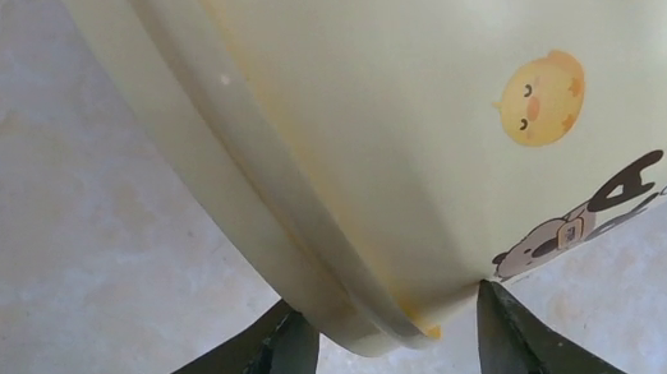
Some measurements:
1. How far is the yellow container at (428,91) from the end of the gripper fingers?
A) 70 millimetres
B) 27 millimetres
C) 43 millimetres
A
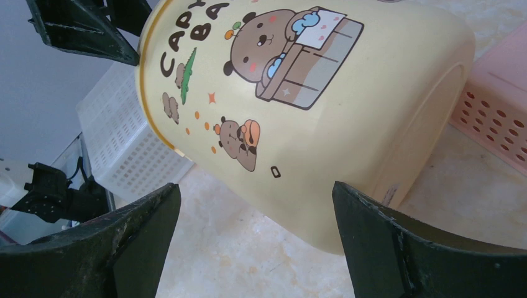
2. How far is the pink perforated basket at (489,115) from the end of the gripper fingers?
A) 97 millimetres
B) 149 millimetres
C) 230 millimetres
C
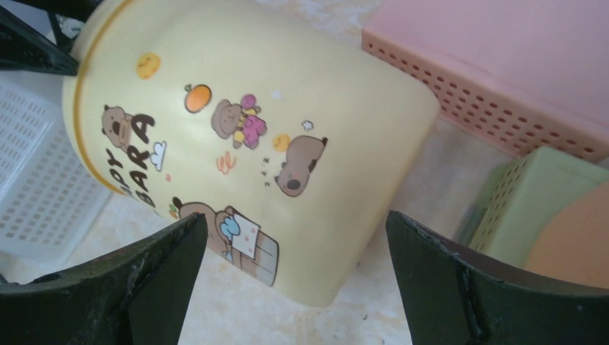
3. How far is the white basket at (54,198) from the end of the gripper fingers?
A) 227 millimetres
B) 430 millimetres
B
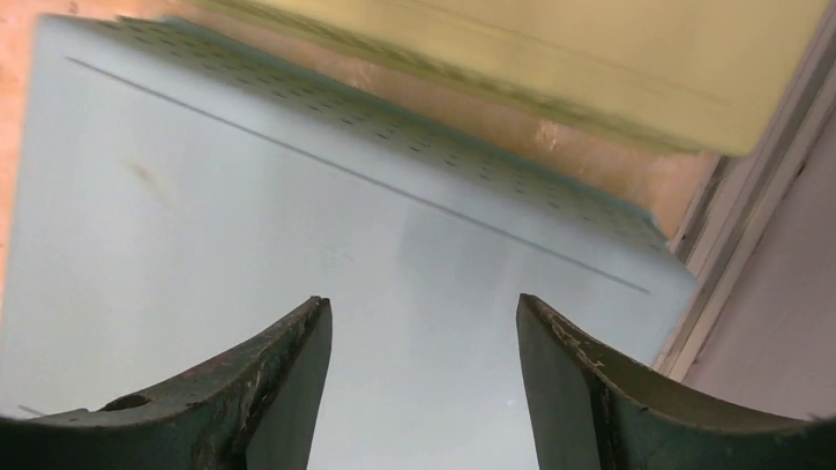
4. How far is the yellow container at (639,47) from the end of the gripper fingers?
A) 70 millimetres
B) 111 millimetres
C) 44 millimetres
B
